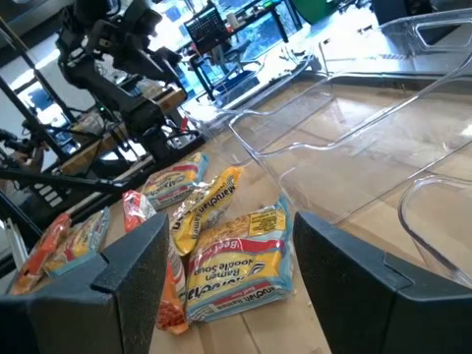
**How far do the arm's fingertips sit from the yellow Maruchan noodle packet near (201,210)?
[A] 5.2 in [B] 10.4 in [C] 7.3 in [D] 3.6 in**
B

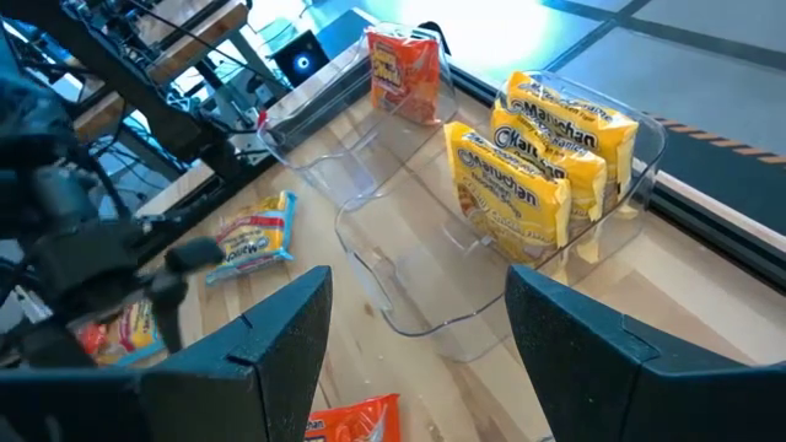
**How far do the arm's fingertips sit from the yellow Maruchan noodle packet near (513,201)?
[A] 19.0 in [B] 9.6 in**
B

